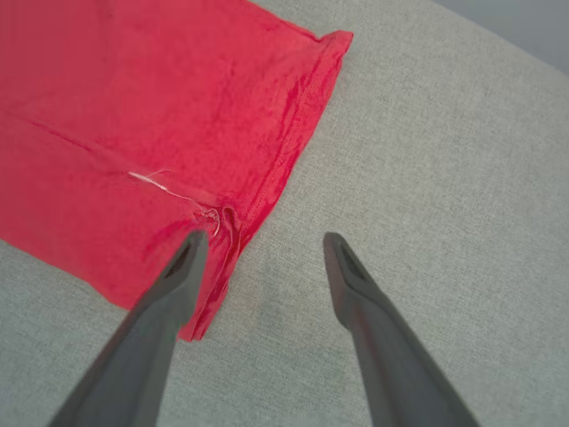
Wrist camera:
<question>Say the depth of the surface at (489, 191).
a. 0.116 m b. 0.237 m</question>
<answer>b</answer>
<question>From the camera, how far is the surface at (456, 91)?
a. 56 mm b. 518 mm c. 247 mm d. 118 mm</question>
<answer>c</answer>
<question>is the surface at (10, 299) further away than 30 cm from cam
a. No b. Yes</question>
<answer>a</answer>
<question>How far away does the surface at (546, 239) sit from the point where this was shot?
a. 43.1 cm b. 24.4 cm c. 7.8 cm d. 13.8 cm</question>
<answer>b</answer>
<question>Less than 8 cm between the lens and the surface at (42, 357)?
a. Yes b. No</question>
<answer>b</answer>
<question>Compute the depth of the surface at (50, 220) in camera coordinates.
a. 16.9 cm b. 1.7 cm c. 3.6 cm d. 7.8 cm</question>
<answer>a</answer>
